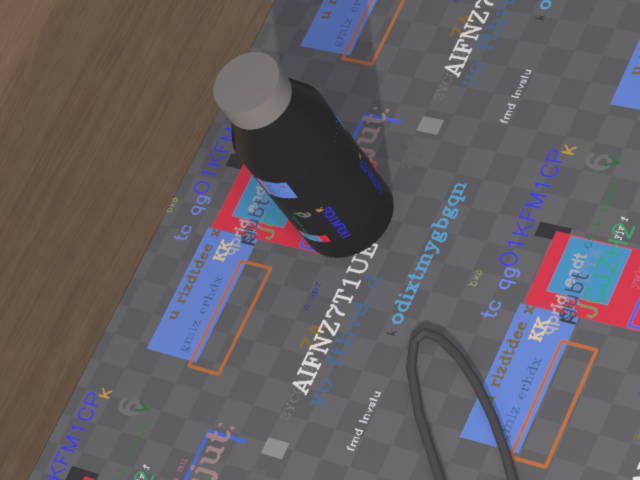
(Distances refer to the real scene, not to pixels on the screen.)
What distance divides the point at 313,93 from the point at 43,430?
116.9cm

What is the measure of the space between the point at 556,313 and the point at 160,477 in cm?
18.9

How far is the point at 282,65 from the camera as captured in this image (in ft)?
3.755

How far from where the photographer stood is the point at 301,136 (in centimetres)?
100.7

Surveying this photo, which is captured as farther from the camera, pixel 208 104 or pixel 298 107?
pixel 208 104

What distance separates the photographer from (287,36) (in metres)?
1.152

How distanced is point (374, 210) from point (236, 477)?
0.132 meters

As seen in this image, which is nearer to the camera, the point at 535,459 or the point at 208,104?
the point at 535,459

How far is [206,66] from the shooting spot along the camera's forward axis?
89.69 inches

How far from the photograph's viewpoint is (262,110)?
3.253 ft

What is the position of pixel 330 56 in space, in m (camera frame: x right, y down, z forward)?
(0.005, -0.087, 1.135)

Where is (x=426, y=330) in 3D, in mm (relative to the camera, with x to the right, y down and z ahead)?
(46, 39, 1031)

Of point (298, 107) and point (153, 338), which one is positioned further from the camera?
point (153, 338)

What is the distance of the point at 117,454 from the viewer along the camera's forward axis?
42.08 inches

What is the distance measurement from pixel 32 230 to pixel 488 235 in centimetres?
126.2

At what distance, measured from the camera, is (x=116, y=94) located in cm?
230.7

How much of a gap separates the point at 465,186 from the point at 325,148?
8.0 cm

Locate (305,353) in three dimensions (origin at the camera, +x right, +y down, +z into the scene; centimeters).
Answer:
(-0.6, 5.0, 105.5)

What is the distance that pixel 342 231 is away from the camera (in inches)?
41.56

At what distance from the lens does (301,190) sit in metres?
1.027

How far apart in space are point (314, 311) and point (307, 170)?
0.253 ft

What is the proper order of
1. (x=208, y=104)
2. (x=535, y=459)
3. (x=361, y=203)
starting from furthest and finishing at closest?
(x=208, y=104), (x=361, y=203), (x=535, y=459)

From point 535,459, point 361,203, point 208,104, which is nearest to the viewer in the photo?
point 535,459
